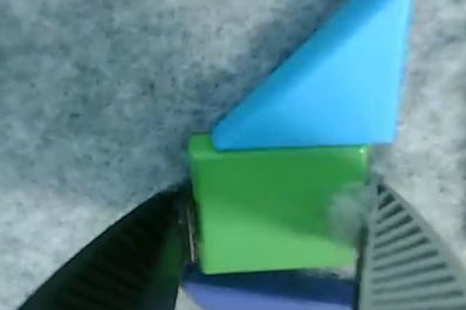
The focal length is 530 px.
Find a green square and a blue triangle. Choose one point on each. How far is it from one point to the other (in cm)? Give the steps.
Green square: at (265, 199), depth ≈ 10.8 cm
Blue triangle: at (333, 96), depth ≈ 9.4 cm
Offset across the image ≈ 2.3 cm
Depth offset = 10.8 - 9.4 = 1.4 cm
Total distance = sqrt(offset across the image^2 + depth offset^2) = sqrt(2.3^2 + 1.4^2) = 2.7 cm
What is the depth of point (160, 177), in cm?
11.6
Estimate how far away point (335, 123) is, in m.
0.098
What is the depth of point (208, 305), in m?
0.128
